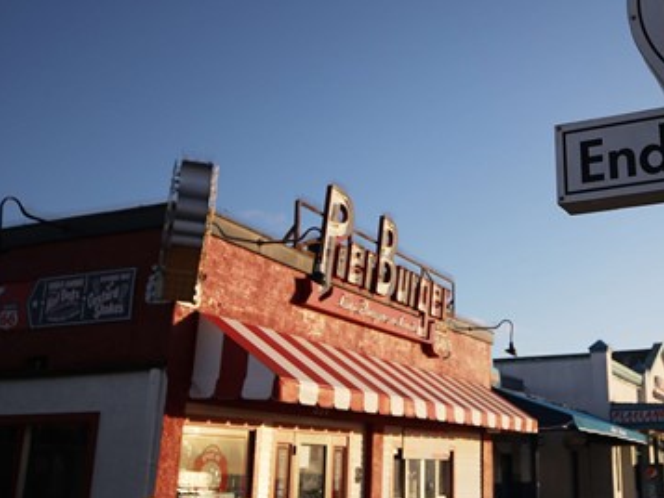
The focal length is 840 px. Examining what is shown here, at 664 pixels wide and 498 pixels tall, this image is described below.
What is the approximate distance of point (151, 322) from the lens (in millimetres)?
11186

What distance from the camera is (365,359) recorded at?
14.6m

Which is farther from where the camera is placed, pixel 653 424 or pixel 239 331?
pixel 653 424

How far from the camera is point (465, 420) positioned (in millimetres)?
14906

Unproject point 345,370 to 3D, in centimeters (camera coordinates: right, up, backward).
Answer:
(21, -178, -1260)

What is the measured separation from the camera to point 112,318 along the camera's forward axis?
456 inches

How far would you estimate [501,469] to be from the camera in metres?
26.9

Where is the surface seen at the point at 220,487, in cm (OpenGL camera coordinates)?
(-149, -323, -1194)

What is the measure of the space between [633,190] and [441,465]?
14957 millimetres

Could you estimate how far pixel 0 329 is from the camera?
41.4 feet

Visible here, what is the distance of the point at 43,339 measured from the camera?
1218 centimetres

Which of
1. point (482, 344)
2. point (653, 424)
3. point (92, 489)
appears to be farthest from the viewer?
point (653, 424)

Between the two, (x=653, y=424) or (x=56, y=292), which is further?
(x=653, y=424)

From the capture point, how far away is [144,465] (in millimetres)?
10722

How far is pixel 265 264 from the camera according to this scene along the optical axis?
1292 centimetres

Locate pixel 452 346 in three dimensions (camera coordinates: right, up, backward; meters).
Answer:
(2.73, -2.18, -18.97)

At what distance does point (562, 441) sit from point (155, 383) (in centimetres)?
2018

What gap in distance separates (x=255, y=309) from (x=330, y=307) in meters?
1.92

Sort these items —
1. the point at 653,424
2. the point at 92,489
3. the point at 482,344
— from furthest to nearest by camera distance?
the point at 653,424, the point at 482,344, the point at 92,489

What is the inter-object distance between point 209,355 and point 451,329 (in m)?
8.79

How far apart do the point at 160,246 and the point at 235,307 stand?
4.79 feet

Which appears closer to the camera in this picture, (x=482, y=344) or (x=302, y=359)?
(x=302, y=359)

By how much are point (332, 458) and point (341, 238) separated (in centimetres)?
369
